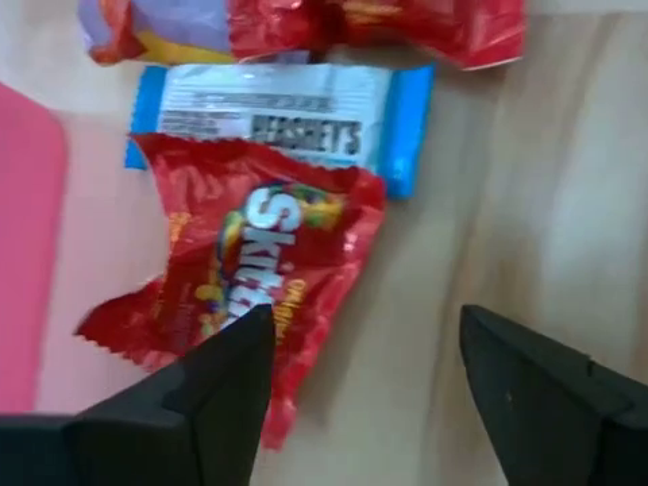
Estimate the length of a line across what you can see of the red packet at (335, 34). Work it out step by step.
Actual size: about 7.4 cm
Edges: (230, 34), (524, 34)
Size in pixels = 524 - 230 = 294 px
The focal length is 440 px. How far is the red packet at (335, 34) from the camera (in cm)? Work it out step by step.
Depth = focal length * actual size / size in pixels = 440 * 7.4 / 294 = 11.1 cm
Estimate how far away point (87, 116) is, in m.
0.153
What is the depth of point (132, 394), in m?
0.063
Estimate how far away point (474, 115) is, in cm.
11.4
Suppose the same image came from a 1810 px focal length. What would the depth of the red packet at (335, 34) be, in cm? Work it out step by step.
Depth = focal length * actual size / size in pixels = 1810 * 7.4 / 294 = 45.6 cm
